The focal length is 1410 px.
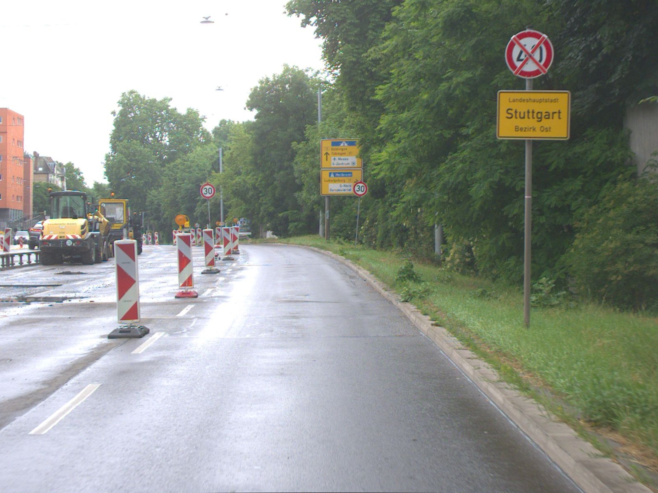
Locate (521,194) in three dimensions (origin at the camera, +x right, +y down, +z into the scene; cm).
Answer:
(397, -106, 2910)

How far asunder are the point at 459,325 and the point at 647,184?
9104mm

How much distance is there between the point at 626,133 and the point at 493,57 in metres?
4.14

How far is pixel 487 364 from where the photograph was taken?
1377cm

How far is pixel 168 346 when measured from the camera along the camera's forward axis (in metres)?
16.7

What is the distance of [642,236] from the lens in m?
24.4

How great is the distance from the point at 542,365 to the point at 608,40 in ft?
50.1

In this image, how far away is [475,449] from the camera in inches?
373

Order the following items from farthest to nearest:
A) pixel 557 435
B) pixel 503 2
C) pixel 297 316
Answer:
pixel 503 2, pixel 297 316, pixel 557 435

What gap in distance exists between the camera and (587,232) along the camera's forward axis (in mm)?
30087

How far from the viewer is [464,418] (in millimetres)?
10944

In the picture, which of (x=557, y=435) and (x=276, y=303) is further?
(x=276, y=303)

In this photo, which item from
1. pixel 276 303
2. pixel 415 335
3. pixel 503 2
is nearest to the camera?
pixel 415 335

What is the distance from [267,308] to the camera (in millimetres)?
23209

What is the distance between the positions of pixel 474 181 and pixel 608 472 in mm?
21484

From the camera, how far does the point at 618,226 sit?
25.5 m

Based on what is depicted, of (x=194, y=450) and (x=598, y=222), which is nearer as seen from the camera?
(x=194, y=450)

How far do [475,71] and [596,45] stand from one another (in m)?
2.66

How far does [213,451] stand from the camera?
9238 millimetres

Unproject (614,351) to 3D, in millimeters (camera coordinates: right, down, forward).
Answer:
(2804, 1020, 13882)

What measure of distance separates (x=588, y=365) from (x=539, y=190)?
54.7 ft

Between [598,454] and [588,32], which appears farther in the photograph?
[588,32]

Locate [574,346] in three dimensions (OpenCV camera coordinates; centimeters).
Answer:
(248, 101, 1429)
